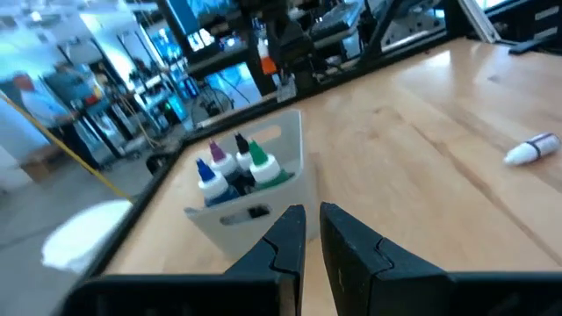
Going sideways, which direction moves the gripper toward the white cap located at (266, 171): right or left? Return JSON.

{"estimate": "left"}

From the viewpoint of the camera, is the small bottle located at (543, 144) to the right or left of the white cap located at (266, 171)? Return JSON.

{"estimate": "right"}

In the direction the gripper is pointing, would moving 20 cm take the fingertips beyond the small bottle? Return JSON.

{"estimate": true}

